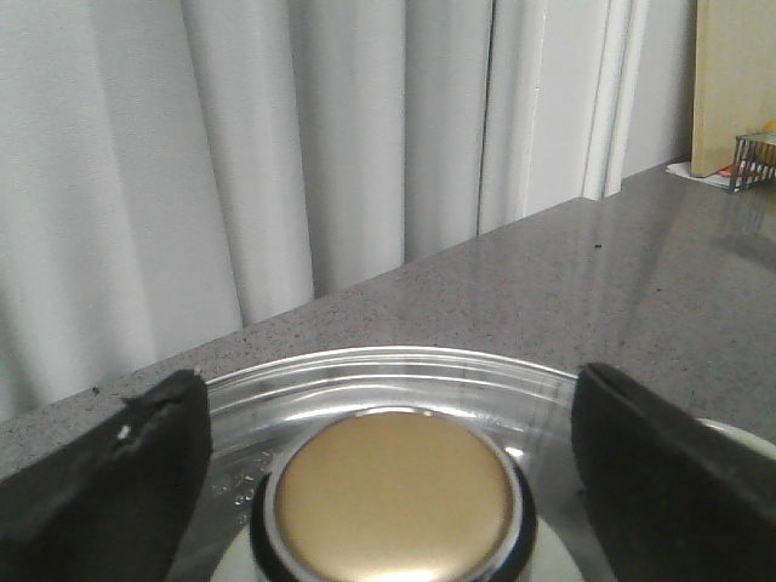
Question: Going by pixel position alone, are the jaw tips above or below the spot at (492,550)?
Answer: above

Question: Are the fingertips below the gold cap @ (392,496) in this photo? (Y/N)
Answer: N

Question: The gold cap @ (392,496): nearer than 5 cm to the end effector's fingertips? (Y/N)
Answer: Y

